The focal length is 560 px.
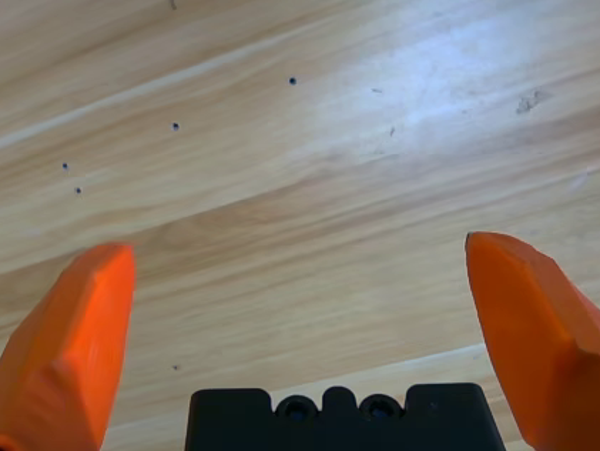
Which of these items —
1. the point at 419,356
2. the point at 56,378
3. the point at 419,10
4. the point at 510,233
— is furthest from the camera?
the point at 419,356

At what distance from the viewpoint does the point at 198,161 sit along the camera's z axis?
0.308m

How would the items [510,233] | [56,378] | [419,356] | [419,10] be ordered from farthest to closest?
[419,356], [510,233], [419,10], [56,378]

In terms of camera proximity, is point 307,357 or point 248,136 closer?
point 248,136

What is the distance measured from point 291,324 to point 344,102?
145mm

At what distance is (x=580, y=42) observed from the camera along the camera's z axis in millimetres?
277

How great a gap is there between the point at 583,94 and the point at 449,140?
0.068 meters

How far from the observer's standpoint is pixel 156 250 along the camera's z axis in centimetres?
33.4

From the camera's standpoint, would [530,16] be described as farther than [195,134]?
No

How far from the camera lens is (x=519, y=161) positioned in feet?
1.001

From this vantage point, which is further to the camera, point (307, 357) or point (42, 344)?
point (307, 357)

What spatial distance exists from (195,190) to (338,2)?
0.410 feet

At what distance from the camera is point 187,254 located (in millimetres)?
334

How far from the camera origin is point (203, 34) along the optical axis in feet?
0.910

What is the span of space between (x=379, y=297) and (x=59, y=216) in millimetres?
198

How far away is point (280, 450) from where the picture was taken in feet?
0.233

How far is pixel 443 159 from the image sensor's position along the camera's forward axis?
305mm

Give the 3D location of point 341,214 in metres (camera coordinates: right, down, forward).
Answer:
(0.023, -0.006, 0.321)

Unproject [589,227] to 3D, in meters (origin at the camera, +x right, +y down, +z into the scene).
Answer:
(0.162, 0.001, 0.322)

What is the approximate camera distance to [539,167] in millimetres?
306

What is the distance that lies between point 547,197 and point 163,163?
0.697 feet

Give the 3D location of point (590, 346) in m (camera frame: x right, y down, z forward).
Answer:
(0.047, 0.020, 0.093)

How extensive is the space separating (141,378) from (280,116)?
0.208m
